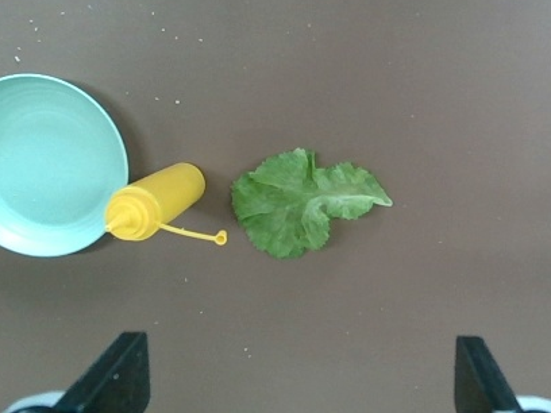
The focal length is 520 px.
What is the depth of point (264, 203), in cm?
56.5
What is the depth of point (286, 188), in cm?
56.1
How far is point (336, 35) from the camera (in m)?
0.55
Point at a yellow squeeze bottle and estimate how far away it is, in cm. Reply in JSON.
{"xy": [141, 209], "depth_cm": 42.8}
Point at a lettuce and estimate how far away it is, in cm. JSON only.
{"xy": [288, 201], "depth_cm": 56.6}
